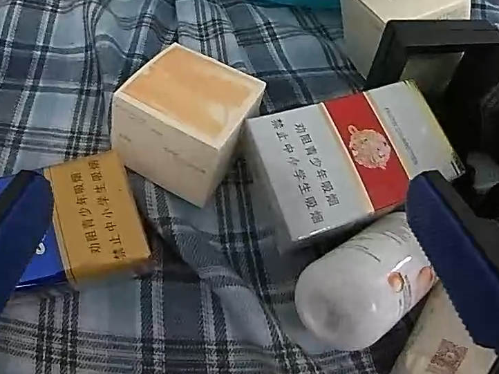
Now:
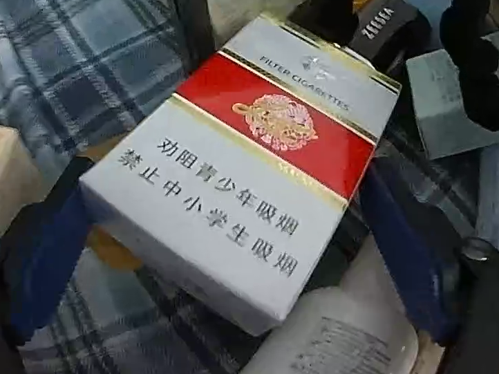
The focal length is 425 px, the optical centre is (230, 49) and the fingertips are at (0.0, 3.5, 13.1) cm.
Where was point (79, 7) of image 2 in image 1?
[286, 35]
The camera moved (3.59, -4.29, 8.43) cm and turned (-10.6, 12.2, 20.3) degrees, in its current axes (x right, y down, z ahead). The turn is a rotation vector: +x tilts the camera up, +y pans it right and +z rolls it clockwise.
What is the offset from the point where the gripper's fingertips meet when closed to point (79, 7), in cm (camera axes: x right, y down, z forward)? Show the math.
In image 1: (286, 35)
Lens distortion: too large to triangulate
Depth ≈ 19.3 cm
Right of the camera ≈ -7.2 cm
Down from the camera ≈ -2.0 cm
Offset = (right, down, depth) − fingertips = (-7.2, -2.0, 19.3) − (0.0, 3.5, 13.1) = (-7.2, -5.5, 6.2) cm
Would the fingertips close on that exact spot? no
